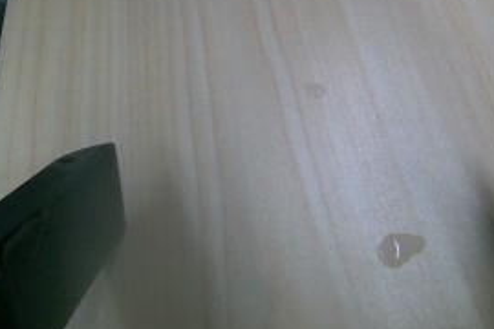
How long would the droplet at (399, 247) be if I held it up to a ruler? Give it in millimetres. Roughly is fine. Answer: About 10 mm
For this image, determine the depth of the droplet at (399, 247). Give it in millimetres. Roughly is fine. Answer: About 93 mm
